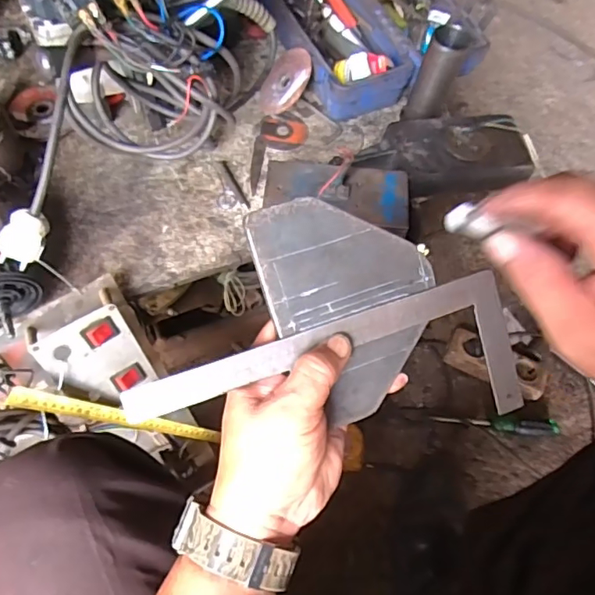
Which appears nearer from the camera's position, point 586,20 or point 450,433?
point 450,433

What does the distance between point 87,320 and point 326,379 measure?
12.45 inches

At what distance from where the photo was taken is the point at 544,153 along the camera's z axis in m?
1.094

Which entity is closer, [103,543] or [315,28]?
[103,543]

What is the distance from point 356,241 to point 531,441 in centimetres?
68.1

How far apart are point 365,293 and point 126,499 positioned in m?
0.209

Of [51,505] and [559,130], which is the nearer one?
[51,505]

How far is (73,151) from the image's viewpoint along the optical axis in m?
0.649

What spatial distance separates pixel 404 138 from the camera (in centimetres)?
64.8

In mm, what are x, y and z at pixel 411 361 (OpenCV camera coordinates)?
(192, 108, 881)

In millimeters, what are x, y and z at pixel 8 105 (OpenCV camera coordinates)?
(-367, -244, 670)

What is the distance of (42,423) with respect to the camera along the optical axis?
1.691 ft

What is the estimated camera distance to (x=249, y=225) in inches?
12.12

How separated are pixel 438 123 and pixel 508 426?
47.3cm

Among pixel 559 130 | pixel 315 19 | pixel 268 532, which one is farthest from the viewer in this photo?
pixel 559 130

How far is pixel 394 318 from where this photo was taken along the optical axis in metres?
0.333

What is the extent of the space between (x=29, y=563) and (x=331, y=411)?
0.201 meters

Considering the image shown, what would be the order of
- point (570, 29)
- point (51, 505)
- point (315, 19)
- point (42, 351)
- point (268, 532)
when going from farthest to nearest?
point (570, 29), point (315, 19), point (42, 351), point (51, 505), point (268, 532)

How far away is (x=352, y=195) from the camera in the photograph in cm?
58.9

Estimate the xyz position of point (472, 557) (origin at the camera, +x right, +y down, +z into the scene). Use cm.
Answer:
(18.9, 28.1, 56.8)

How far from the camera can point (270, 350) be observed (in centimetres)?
32.0

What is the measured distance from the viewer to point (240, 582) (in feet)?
0.936

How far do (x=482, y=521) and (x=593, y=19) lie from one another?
1320mm
